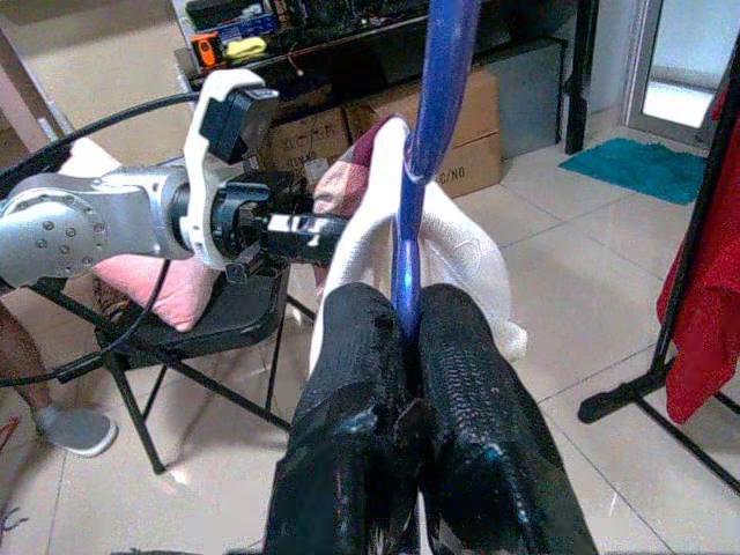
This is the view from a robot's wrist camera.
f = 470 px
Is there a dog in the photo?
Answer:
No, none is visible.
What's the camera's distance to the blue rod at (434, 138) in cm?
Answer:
7.1
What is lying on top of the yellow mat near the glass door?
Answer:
Nothing; the mat is teal, not yellow.
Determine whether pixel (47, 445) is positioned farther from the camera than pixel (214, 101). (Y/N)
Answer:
Y
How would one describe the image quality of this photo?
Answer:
The image is somewhat grainy, with a very bright area beyond the door at the upper right.
